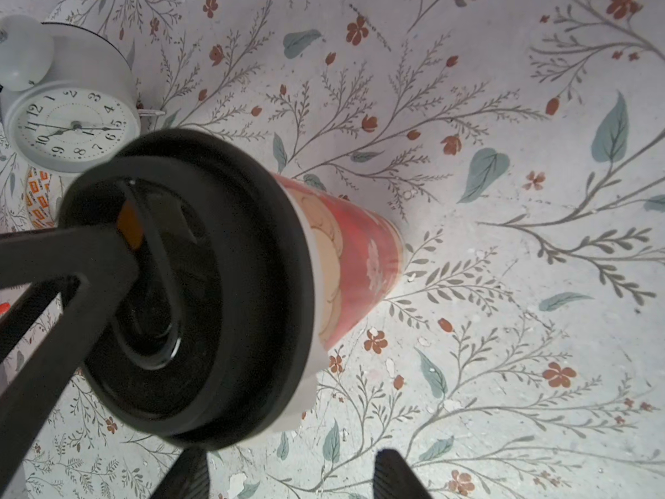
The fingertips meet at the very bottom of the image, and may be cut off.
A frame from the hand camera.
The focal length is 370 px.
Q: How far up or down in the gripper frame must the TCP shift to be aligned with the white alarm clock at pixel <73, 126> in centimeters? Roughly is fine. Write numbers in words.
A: Up by four centimetres
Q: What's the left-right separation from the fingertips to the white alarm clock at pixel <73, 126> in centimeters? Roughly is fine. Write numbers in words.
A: Left by nineteen centimetres
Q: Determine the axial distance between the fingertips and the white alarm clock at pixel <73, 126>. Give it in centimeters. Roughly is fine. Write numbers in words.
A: Twenty-seven centimetres
